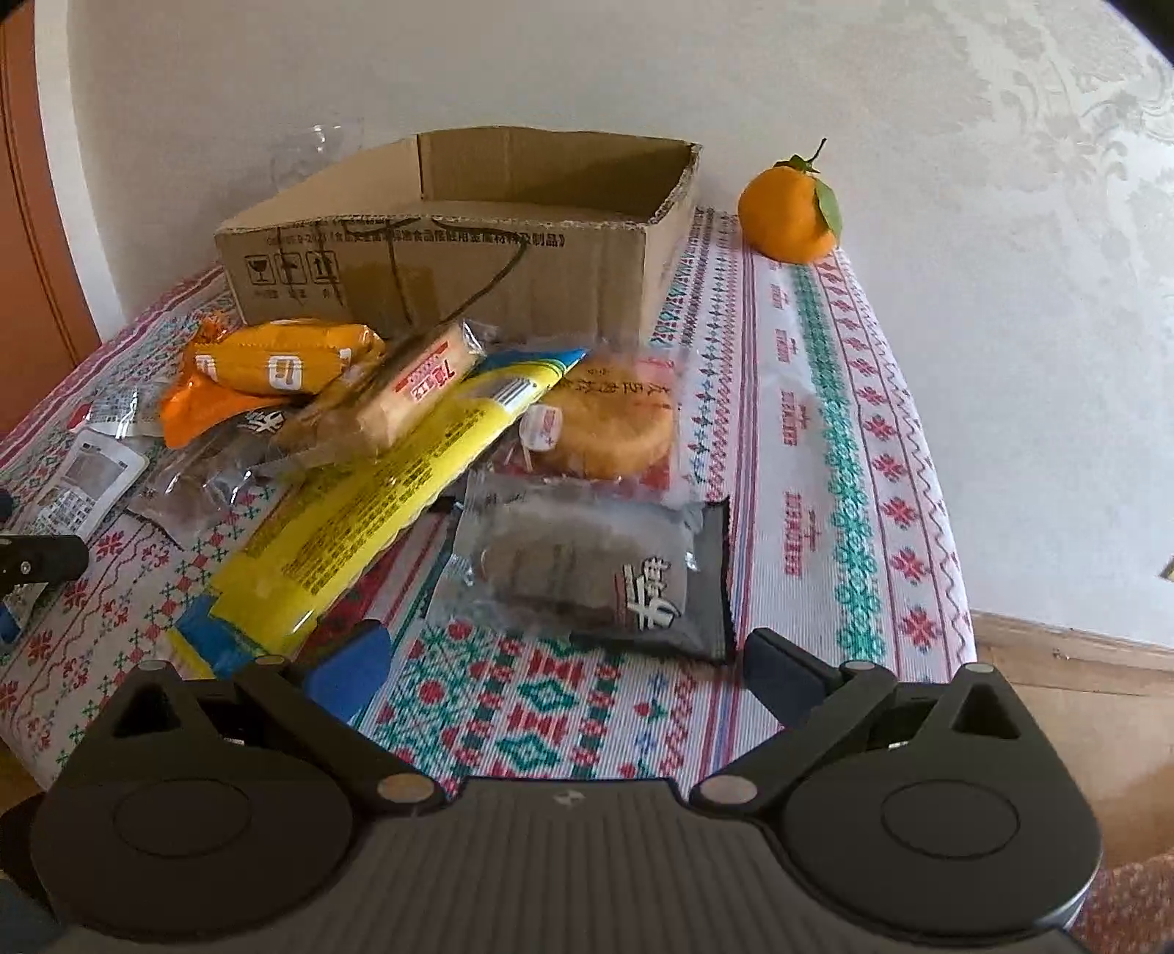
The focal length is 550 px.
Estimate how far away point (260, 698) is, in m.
0.07
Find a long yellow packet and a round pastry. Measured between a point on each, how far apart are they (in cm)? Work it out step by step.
Long yellow packet: at (332, 528), depth ≈ 14.7 cm
Round pastry: at (617, 405), depth ≈ 19.7 cm
Gap across the image ≈ 9.6 cm
Depth gap = 19.7 - 14.7 = 5.0 cm
Straight-line distance = √(gap across the image² + depth gap²) = √(9.6² + 5.0²) = 10.8 cm
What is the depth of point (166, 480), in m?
0.18
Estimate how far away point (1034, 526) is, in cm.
55.3
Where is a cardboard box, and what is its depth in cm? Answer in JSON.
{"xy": [532, 233], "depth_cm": 20.5}
